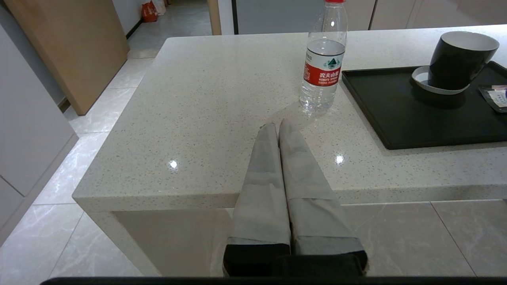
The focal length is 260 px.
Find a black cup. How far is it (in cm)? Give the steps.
Pixel: (459, 59)
Edge pixels: (454, 89), (470, 32)
Size in pixels = √((470 - 454)² + (89 - 32)²) = 59 px
Physical size ≈ 10.9 cm
Depth = focal length × physical size / size in pixels = 260 × 10.9 / 59 = 48.0 cm
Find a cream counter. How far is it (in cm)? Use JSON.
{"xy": [217, 99], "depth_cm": 53.4}
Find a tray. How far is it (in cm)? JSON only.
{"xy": [416, 118], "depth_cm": 45.4}
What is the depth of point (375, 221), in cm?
123.2
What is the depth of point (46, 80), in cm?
188.2
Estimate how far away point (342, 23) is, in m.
0.38
